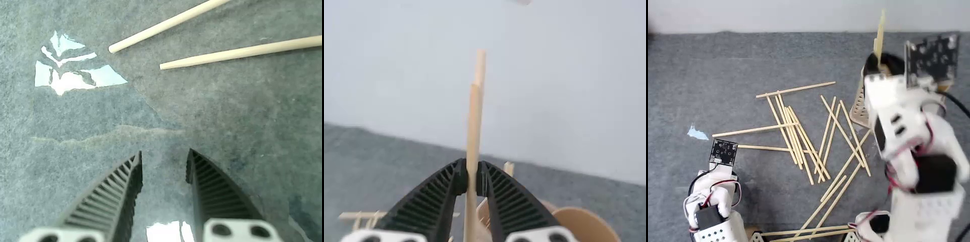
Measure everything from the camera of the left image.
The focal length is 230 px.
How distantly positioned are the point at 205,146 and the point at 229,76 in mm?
47

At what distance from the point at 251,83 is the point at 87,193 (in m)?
0.11

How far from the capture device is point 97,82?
0.18 meters

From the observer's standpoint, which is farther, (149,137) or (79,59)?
(79,59)

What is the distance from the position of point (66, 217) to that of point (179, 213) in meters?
0.08

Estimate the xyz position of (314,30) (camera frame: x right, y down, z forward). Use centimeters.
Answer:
(9.2, -5.4, 13.5)

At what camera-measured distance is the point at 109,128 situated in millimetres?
166

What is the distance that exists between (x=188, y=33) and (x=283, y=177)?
0.11 m

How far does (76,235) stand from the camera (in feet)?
0.23

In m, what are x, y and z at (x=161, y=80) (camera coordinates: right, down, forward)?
(0.001, -0.029, 0.160)

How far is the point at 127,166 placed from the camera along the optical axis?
0.386ft

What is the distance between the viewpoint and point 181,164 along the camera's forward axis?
0.14m

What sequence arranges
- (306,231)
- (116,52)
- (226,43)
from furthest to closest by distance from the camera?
(116,52)
(226,43)
(306,231)

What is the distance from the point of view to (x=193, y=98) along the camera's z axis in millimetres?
150

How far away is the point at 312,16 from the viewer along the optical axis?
5.40 inches

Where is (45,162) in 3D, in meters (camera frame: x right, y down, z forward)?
(-0.090, 0.032, 0.178)

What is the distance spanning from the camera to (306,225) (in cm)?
11.9

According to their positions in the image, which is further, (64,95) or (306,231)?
(64,95)

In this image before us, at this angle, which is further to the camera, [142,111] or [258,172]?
[142,111]

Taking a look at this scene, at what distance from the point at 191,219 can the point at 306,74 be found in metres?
0.11

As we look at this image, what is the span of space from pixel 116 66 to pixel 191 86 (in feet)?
0.20

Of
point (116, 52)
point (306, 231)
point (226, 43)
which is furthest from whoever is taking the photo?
point (116, 52)

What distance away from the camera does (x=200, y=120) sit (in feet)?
0.48
